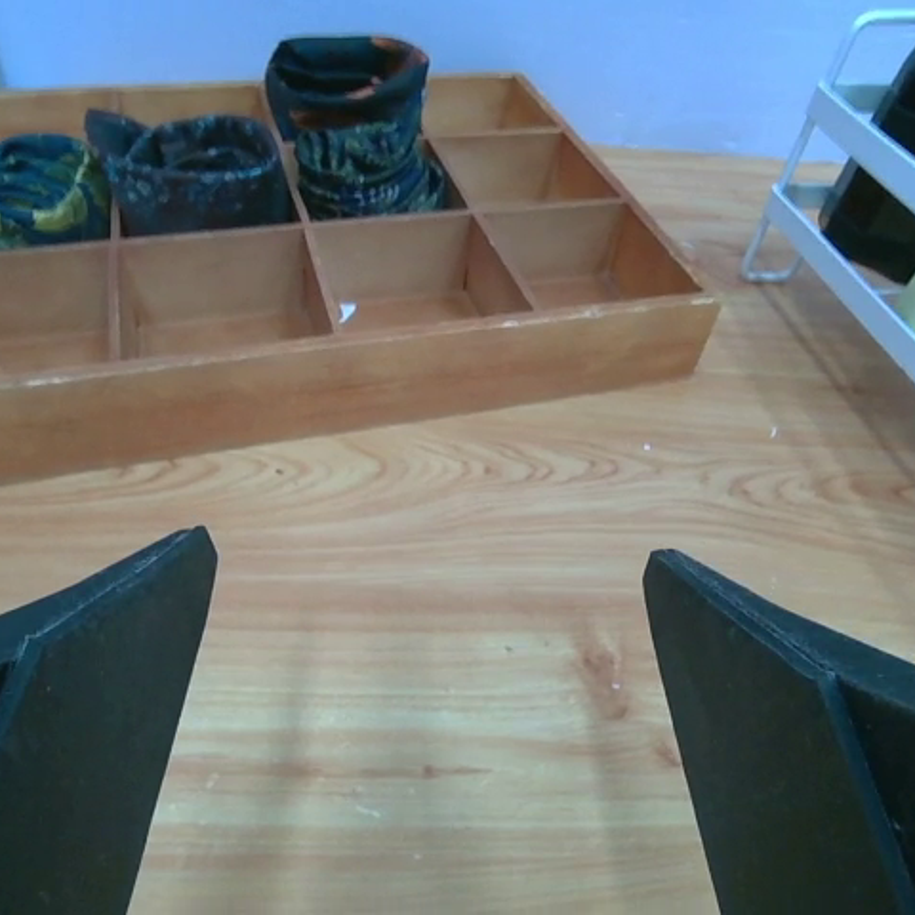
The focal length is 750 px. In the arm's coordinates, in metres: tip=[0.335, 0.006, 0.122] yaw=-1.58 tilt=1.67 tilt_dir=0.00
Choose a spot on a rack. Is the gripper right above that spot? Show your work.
Rack: pixel (843, 105)
Spot straight below the gripper: (409, 780)
Gap right in the picture ≈ 0.178 m
Gap up in the picture ≈ 0.259 m
Picture right, in the arm's axes = (cos(yaw), sin(yaw)) = (cos(-1.58), sin(-1.58)) = (-0.009, -1.000)
Picture up, in the arm's axes = (-sin(yaw), cos(yaw)) = (1.000, -0.009)
Move = gap right × picture right + gap up × picture up = 0.178 × (-0.009, -1.000) + 0.259 × (1.000, -0.009) = (0.257, -0.180) m
Target = tip + move = (0.335, 0.006) + (0.257, -0.180) = (0.592, -0.174) m
Distance to move = √(0.257² + (-0.180)²) = 0.314 m
Lined up (within 0.02 m)? 0.314 ≥ 0.02, so no
